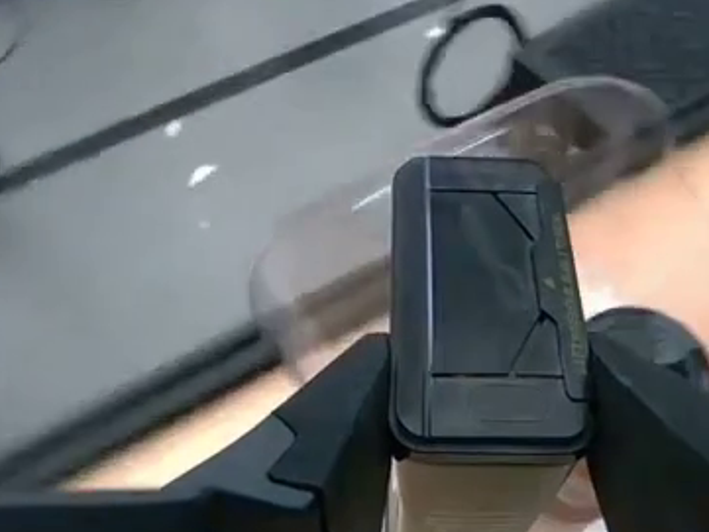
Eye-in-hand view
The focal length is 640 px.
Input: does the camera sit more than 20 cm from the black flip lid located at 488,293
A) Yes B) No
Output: B) No
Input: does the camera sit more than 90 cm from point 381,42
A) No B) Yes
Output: B) Yes
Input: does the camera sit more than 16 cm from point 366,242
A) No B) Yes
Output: B) Yes
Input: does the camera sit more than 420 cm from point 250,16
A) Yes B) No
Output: B) No
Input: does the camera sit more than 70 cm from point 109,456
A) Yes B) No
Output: B) No
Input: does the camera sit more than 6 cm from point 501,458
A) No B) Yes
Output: B) Yes
